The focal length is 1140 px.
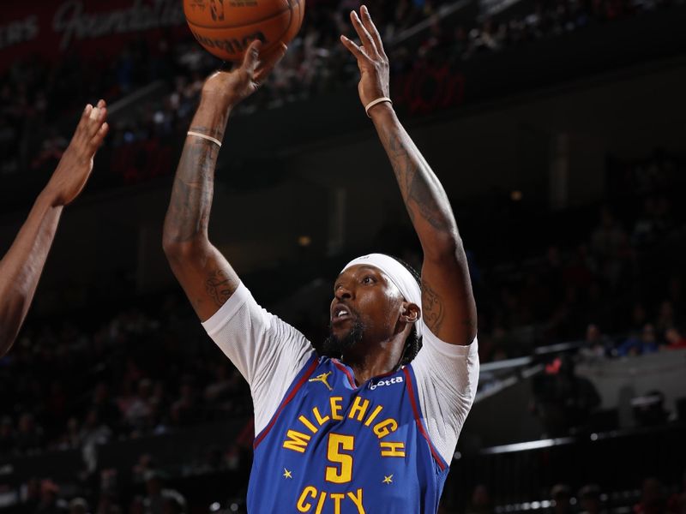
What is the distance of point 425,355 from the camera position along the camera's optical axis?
11.8 feet

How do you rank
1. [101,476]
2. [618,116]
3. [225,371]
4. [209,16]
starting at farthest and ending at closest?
[618,116]
[225,371]
[101,476]
[209,16]

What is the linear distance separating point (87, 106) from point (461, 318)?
1.43m

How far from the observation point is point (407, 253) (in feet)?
54.6

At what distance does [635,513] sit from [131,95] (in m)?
17.1

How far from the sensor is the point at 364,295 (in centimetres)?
382

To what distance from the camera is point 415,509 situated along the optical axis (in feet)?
11.2

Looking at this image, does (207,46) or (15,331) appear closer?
(15,331)

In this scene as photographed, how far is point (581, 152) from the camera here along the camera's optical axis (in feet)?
69.0

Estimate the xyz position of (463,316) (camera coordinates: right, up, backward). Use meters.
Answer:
(0.37, -0.18, -3.47)

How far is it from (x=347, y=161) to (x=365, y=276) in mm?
18393

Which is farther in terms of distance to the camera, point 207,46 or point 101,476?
point 101,476

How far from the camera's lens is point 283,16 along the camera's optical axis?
4.04m

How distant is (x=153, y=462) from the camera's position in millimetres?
13656

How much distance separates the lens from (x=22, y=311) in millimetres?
3354

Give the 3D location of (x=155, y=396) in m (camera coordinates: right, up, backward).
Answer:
(-2.59, -1.93, -15.81)

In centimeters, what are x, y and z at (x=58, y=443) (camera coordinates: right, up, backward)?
(-389, -255, -1566)

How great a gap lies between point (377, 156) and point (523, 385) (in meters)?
11.1

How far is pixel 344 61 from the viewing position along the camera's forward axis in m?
19.4

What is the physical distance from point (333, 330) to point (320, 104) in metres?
16.3

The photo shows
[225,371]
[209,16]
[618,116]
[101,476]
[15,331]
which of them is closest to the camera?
[15,331]

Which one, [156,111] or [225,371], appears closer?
[225,371]

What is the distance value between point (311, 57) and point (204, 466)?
9.66 metres
